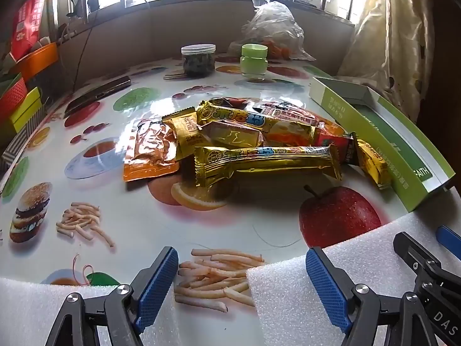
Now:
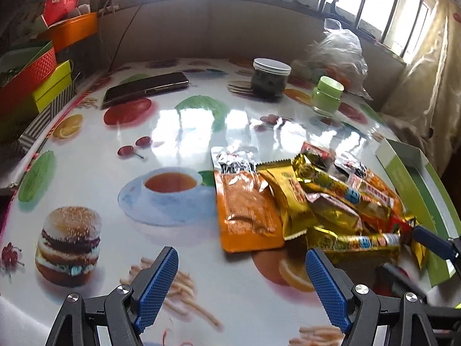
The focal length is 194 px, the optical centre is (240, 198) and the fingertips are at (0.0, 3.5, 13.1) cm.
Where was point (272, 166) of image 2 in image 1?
[176, 115]
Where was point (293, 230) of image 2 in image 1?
[183, 154]
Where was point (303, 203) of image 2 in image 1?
[193, 130]
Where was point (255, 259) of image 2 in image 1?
[150, 185]
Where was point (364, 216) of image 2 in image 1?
[274, 134]
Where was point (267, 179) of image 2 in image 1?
[168, 123]
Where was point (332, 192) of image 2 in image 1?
[232, 120]
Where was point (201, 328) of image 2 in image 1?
[100, 250]
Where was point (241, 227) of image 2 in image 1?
[140, 162]
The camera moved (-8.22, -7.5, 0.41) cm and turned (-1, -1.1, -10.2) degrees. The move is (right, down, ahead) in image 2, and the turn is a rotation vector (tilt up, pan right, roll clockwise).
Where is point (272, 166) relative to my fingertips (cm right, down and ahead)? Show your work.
In image 1: (176, 115)
Lens distortion: too large to triangulate
Estimated depth ~ 19.1 cm
Right of the camera ~ 3.3 cm
Down from the camera ~ -3.2 cm
Offset = (right, down, depth) - fingertips = (3.3, -3.2, 19.1) - (0.0, 3.5, 13.1) = (3.3, -6.7, 6.0) cm
Between the fingers? no
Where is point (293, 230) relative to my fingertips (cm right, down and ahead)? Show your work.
In image 1: (183, 154)
Lens distortion: small
Without the rotation = (183, 154) rotated by (1, 1.1, 10.2) degrees = (196, 142)
Shift in x = 196 - 293 = -97 px
Pixels from centre = 196 - 240 = -44 px
Depth = (focal length * move right - pixels from centre * move ahead) / shift = (194 * (-8.22) - (-44) * 0.41) / (-97) = (-1594.68 - (-18.04)) / (-97) = -1576.64 / (-97) = 16.3 cm
Right of the camera ~ 4.6 cm
Down from the camera ~ 2.8 cm
Offset = (right, down, depth) - fingertips = (4.6, 2.8, 16.3) - (0.0, 3.5, 13.1) = (4.6, -0.7, 3.2) cm
Between the fingers? no
